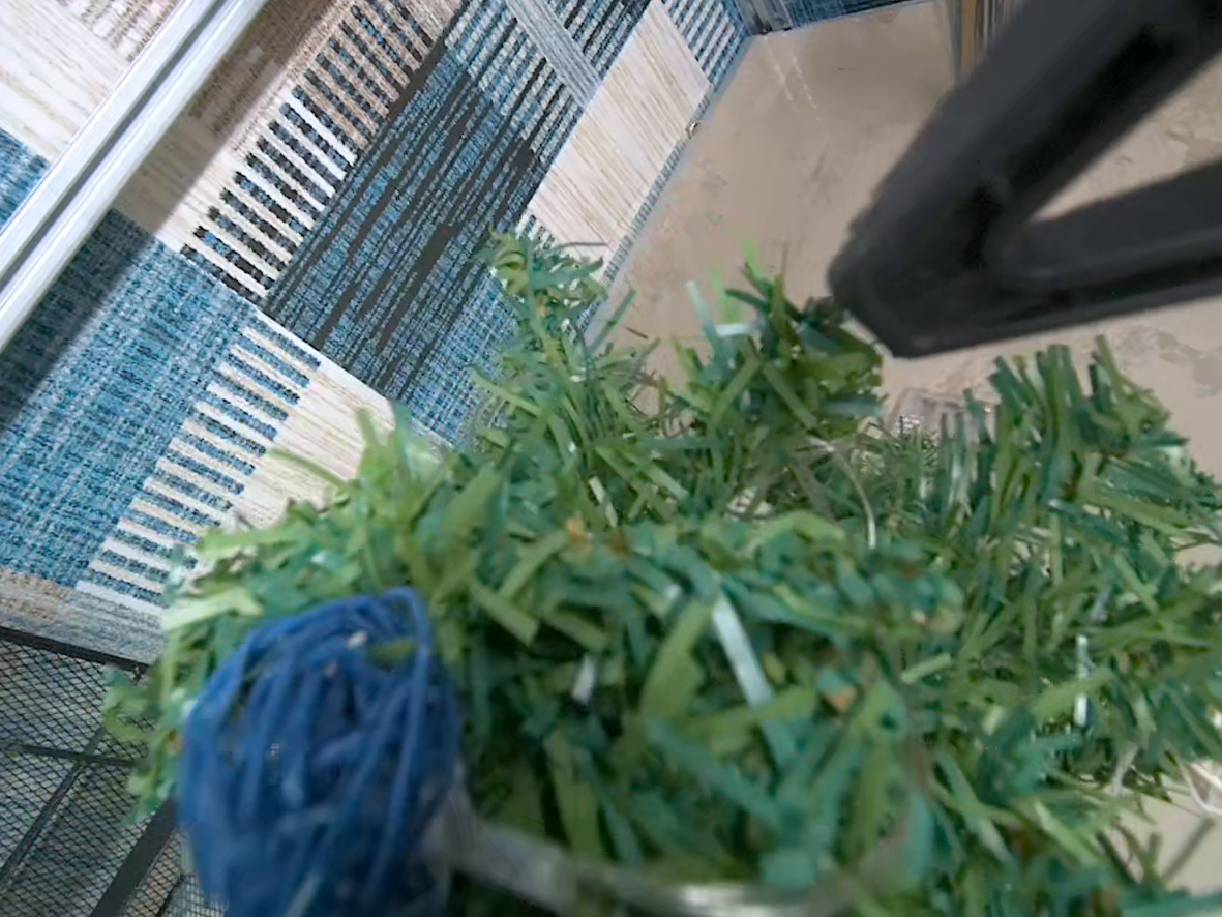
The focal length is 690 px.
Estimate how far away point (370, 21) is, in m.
0.53
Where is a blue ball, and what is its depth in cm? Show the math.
Position in the image: (336, 904)
Endpoints: (182, 825), (460, 769)
Size in pixels = √((460 − 182)² + (825 − 769)²) = 284 px
Actual size ≈ 2.8 cm
Distance = focal length × actual size ÷ size in pixels = 690 × 2.8 ÷ 284 = 6.8 cm
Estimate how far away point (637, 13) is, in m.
0.70
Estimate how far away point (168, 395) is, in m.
0.48
